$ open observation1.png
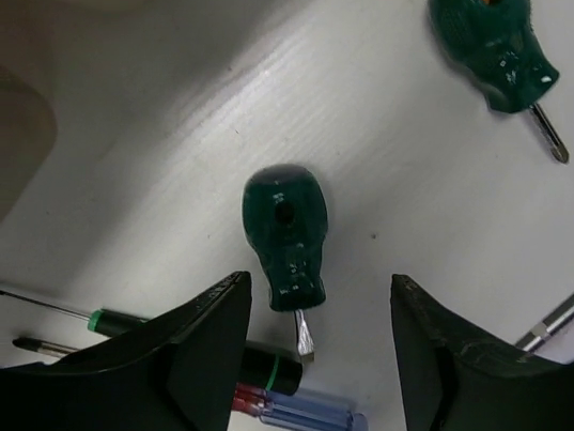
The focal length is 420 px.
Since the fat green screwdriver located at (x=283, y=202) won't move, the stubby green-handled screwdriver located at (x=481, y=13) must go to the left in the image to meet it.
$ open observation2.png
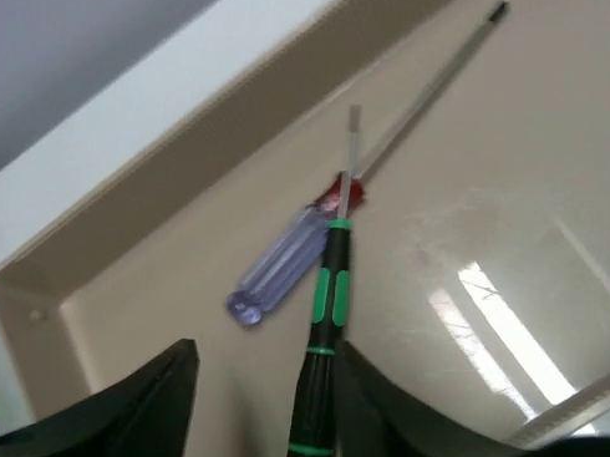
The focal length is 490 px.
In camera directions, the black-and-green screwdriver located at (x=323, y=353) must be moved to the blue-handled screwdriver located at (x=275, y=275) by 1.7 cm left, 2.8 cm up and 1.5 cm forward.
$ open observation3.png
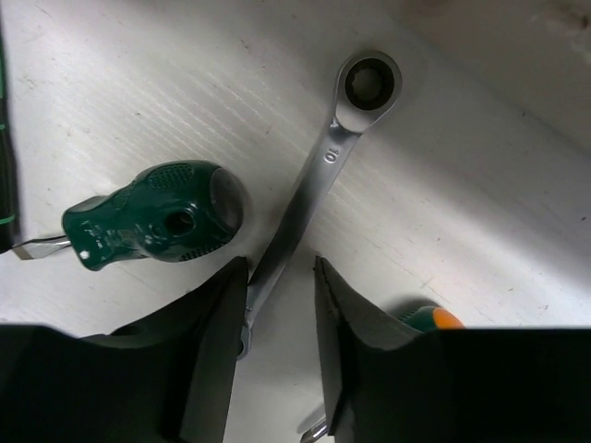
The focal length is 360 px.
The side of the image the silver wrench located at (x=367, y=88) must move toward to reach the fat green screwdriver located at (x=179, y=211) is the left.
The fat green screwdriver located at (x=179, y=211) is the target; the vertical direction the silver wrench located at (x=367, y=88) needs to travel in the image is down.
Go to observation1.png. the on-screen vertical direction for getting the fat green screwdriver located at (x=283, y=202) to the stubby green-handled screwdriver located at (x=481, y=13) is up
